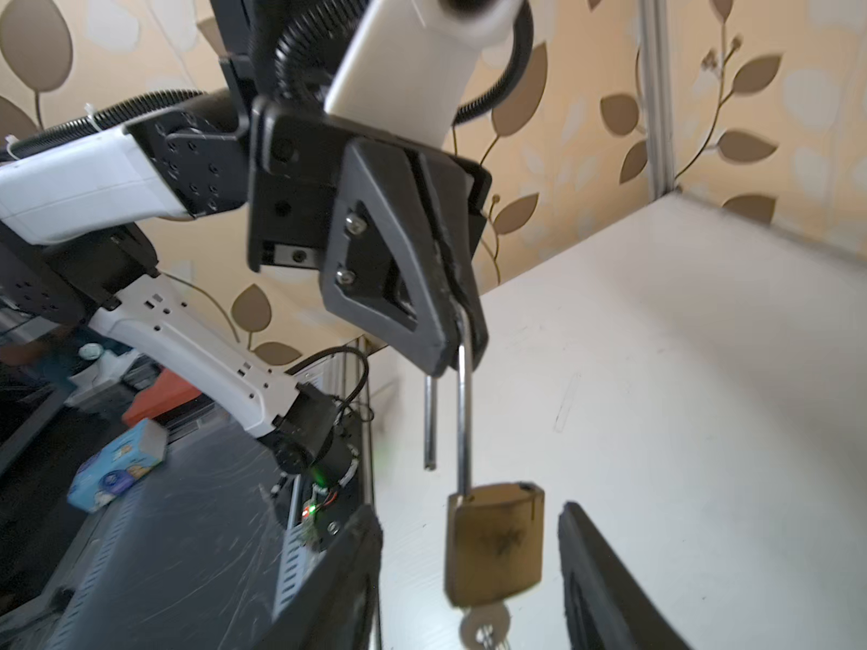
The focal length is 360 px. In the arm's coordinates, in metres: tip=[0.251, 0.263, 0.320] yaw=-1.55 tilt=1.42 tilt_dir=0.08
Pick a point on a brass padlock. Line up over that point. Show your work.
Brass padlock: at (494, 546)
Spot straight below the gripper: (467, 524)
Error right in the picture ≈ 0.005 m
Error up in the picture ≈ -0.002 m
Picture right, in the arm's axes = (cos(yaw), sin(yaw)) = (cos(-1.55), sin(-1.55)) = (0.021, -1.000)
Picture up, in the arm's axes = (-sin(yaw), cos(yaw)) = (1.000, 0.021)
Move = error right × picture right + error up × picture up = 0.005 × (0.021, -1.000) + (-0.002) × (1.000, 0.021) = (-0.002, -0.005) m
Goal = tip + move = (0.251, 0.263) + (-0.002, -0.005) = (0.249, 0.258) m
Length of the move = √((-0.002)² + (-0.005)²) = 0.005 m
Lined up before the move (within 0.02 m)? 0.005 < 0.02, so yes
